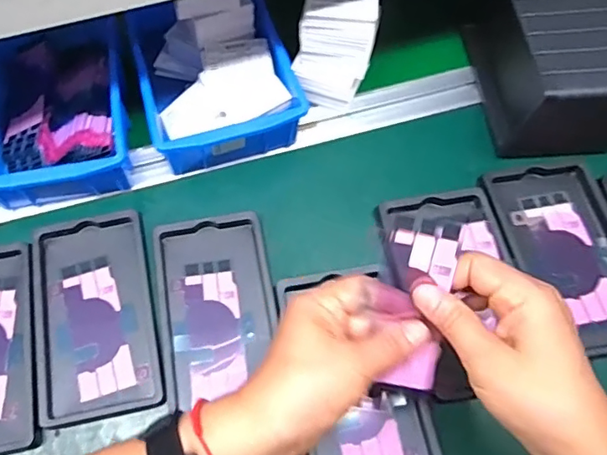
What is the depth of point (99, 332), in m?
0.429
